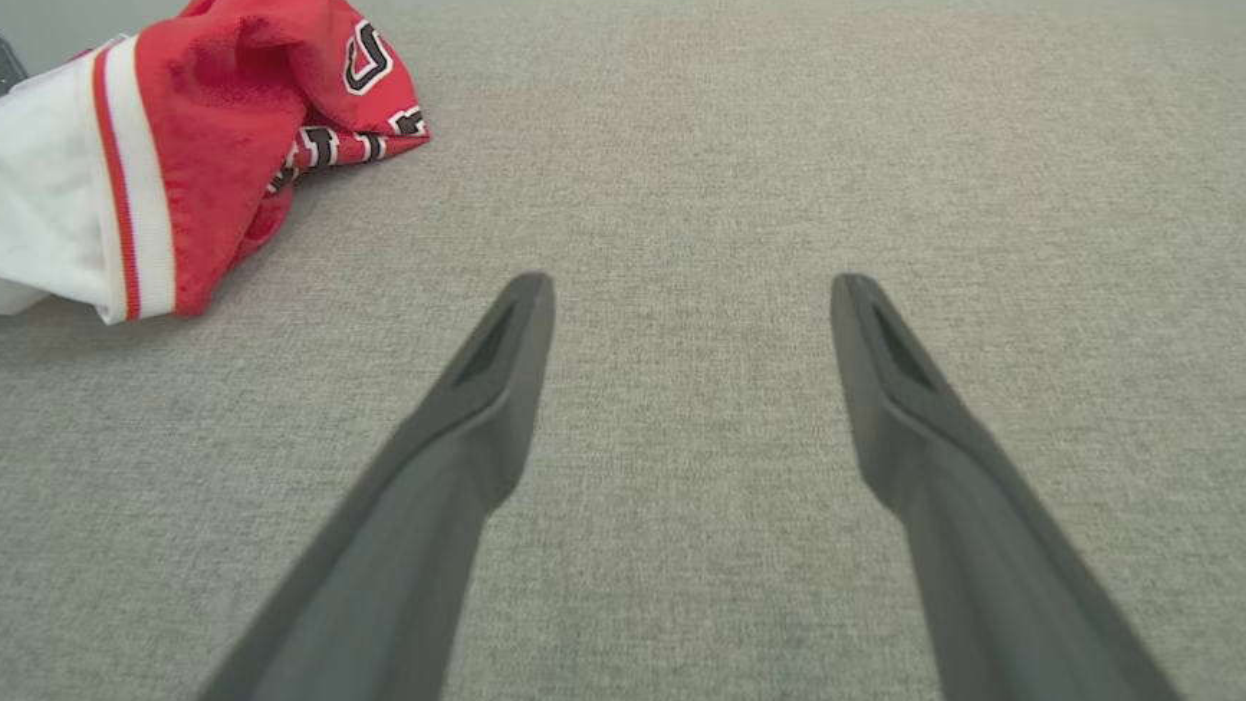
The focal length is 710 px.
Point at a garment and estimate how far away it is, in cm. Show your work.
Location: (92, 196)
Endpoints: (4, 96), (118, 322)
Size in pixels = sqrt((118 - 4)**2 + (322 - 96)**2) = 253 px
True size ~ 7.1 cm
Distance from the camera = focal length * true size / size in pixels = 710 * 7.1 / 253 = 19.9 cm
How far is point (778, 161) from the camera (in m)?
0.27
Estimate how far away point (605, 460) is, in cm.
18.1
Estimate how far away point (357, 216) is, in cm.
25.4
